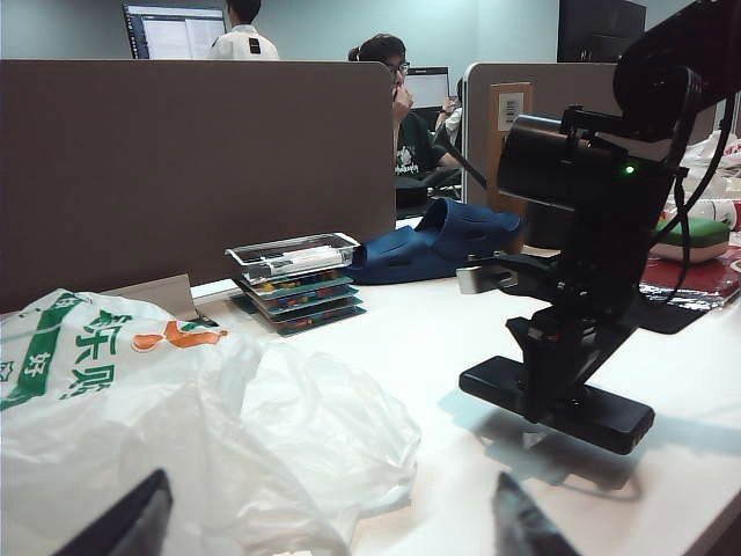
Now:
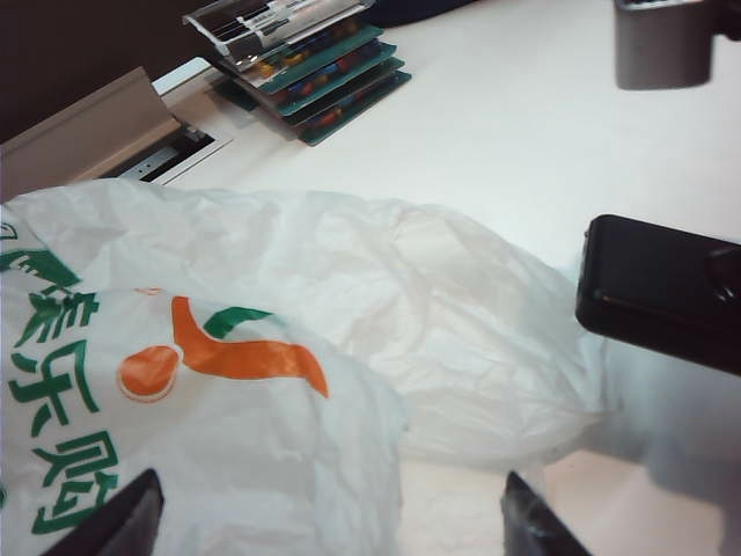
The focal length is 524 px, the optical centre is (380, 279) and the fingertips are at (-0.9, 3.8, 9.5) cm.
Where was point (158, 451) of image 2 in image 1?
[136, 377]
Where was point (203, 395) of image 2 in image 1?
[169, 352]
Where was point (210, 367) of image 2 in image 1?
[177, 342]
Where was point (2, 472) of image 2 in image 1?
[51, 378]
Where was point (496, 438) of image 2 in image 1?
[328, 475]
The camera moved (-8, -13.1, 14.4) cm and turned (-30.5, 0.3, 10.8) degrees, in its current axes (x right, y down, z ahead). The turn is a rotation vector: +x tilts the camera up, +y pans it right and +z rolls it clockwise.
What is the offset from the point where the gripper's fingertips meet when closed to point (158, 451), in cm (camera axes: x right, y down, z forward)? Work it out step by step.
In image 1: (136, 377)
Lens distortion: small
Without the rotation = (136, 377) rotated by (30.5, -0.3, -10.8) degrees = (123, 138)
Shift in y = 138 - 451 = -313 px
Pixels from centre = 138 - 279 = -141 px
Depth = (focal length * move down - pixels from centre * move ahead) / shift = (524 * (-13.1) - (-141) * 14.4) / (-313) = (-6864.4 - (-2030.4)) / (-313) = -4834 / (-313) = 15.4 cm
Right of the camera = (x - centre x) * depth / focal length = (158 - 380) * 15.4 / 524 = -6.5 cm
Down from the camera = (y - centre y) * depth / focal length = (451 - 279) * 15.4 / 524 = 5.1 cm
From the fingertips = (right, down, depth) - fingertips = (-6.5, 5.1, 15.4) - (-0.9, 3.8, 9.5) = (-5.6, 1.3, 5.9) cm
Between the fingers? no
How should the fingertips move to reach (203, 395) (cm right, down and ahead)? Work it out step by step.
In image 1: (169, 352)
Lens distortion: small
Without the rotation = (169, 352) rotated by (30.5, -0.3, -10.8) degrees = (146, 106)
Shift in y = 106 - 395 = -289 px
Pixels from centre = 106 - 279 = -173 px
Depth = (focal length * move down - pixels from centre * move ahead) / shift = (524 * (-13.1) - (-173) * 14.4) / (-289) = (-6864.4 - (-2491.2)) / (-289) = -4373.2 / (-289) = 15.1 cm
Right of the camera = (x - centre x) * depth / focal length = (203 - 380) * 15.1 / 524 = -5.1 cm
Down from the camera = (y - centre y) * depth / focal length = (395 - 279) * 15.1 / 524 = 3.3 cm
From the fingertips = (right, down, depth) - fingertips = (-5.1, 3.3, 15.1) - (-0.9, 3.8, 9.5) = (-4.2, -0.5, 5.6) cm
Between the fingers? no
